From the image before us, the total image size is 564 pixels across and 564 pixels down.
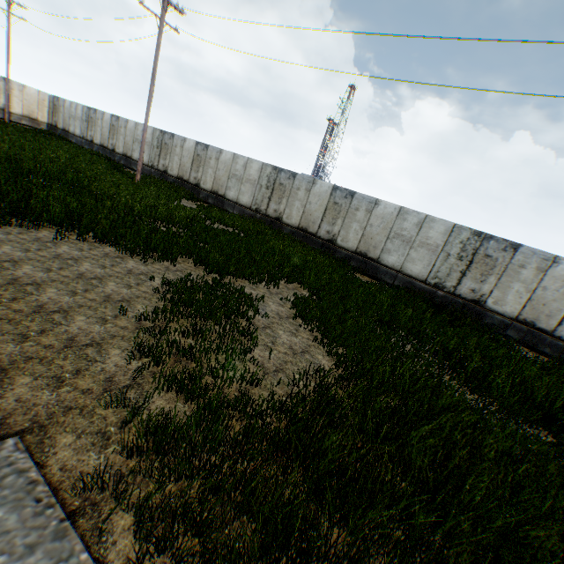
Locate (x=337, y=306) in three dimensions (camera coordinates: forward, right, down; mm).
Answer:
(8086, 1605, 695)

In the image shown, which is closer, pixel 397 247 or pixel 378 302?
pixel 378 302

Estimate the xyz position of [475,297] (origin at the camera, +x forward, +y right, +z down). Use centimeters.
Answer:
(1236, 848, 68)

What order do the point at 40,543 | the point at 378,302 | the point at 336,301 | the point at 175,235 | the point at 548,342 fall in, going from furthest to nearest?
the point at 548,342, the point at 378,302, the point at 175,235, the point at 336,301, the point at 40,543

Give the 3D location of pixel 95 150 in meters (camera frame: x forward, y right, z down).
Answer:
(26.28, -17.37, -12.28)

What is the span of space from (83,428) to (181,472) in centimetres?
115

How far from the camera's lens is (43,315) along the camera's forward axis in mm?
4238

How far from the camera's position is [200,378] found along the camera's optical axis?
152 inches

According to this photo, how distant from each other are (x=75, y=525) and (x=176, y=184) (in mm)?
21494

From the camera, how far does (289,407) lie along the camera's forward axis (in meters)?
4.12

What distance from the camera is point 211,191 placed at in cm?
1953

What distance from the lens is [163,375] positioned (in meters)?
3.61

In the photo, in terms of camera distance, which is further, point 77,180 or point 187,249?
point 77,180

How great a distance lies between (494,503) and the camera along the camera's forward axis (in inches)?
122

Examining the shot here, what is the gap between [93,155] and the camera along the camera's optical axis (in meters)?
21.0

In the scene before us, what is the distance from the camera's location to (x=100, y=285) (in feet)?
18.1

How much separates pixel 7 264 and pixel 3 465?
174 inches

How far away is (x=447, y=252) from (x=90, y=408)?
1383cm

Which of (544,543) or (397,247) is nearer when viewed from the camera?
(544,543)

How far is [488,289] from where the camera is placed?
39.7 feet

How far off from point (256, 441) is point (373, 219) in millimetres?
13075

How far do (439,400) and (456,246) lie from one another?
9896 mm

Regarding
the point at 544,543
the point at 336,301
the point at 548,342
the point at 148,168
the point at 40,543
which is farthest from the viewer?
the point at 148,168
